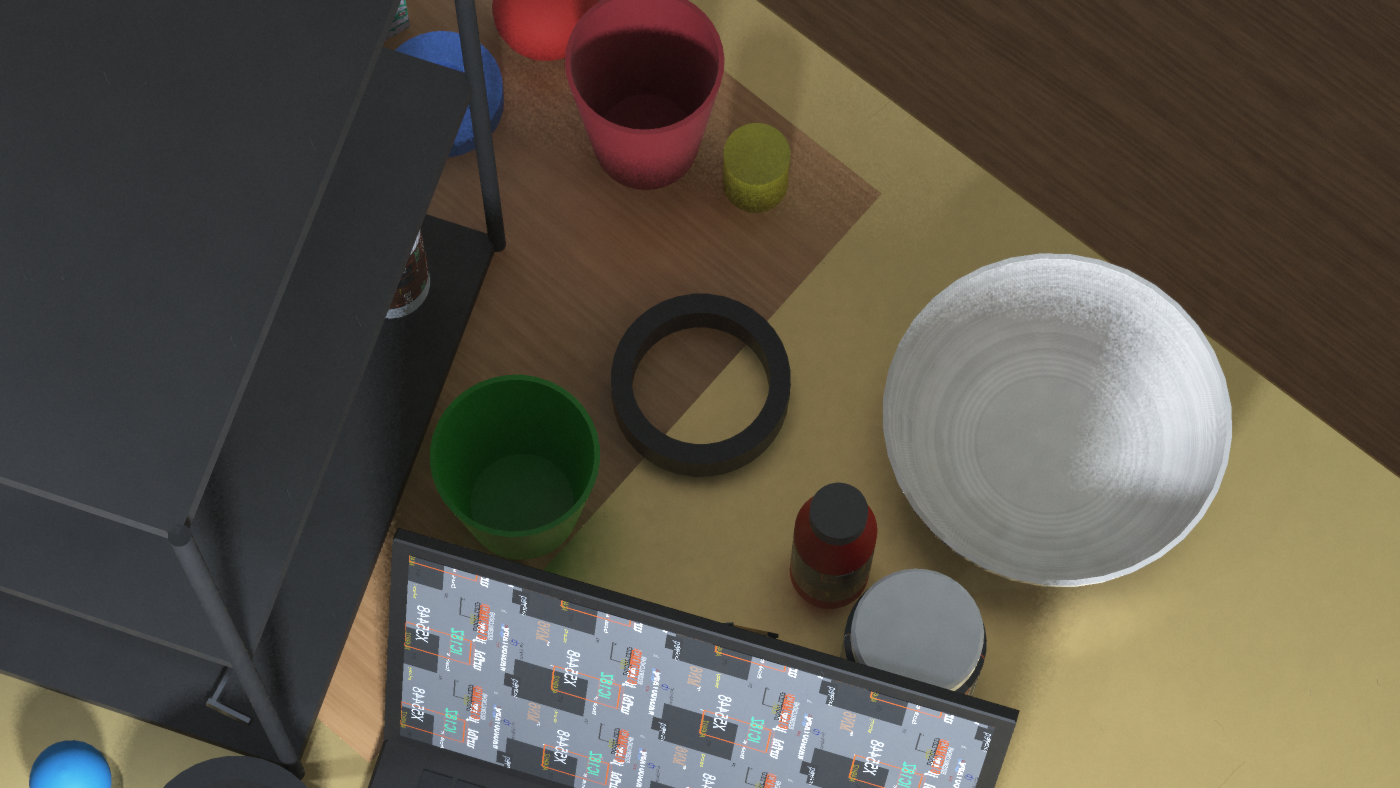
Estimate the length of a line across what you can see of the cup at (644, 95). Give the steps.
Real size ≈ 7.9 cm
Opposite edges: (572, 95), (716, 95)
Apparent size = 716 - 572 = 144 px
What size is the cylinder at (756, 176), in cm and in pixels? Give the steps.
Real size ≈ 5.1 cm
Opposite edges: (756, 123), (756, 212)
Apparent size = 212 - 123 = 89 px
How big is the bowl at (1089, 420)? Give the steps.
Real size ≈ 18.7 cm
Opposite edges: (883, 420), (1231, 420)
Apparent size = 1231 - 883 = 348 px
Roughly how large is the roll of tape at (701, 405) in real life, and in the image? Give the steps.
Real size ≈ 10.2 cm
Opposite edges: (701, 294), (701, 476)
Apparent size = 476 - 294 = 182 px
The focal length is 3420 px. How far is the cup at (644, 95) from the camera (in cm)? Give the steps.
Depth = focal length * real size / apparent size = 3420 * 7.9 / 144 = 187.6 cm
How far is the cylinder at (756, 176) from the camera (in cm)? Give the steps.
Depth = focal length * real size / apparent size = 3420 * 5.1 / 89 = 196.0 cm
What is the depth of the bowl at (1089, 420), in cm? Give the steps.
Depth = focal length * real size / apparent size = 3420 * 18.7 / 348 = 183.8 cm
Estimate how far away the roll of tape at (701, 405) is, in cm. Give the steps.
Depth = focal length * real size / apparent size = 3420 * 10.2 / 182 = 191.7 cm
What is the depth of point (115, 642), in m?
1.833
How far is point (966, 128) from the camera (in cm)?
295.3
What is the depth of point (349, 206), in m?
1.677
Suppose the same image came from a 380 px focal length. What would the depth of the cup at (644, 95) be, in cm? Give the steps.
Depth = focal length * real size / apparent size = 380 * 7.9 / 144 = 20.8 cm
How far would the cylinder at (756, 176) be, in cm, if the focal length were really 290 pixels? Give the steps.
Depth = focal length * real size / apparent size = 290 * 5.1 / 89 = 16.6 cm
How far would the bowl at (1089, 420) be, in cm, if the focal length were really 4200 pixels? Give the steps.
Depth = focal length * real size / apparent size = 4200 * 18.7 / 348 = 225.7 cm
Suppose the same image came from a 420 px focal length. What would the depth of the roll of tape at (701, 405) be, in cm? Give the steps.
Depth = focal length * real size / apparent size = 420 * 10.2 / 182 = 23.5 cm
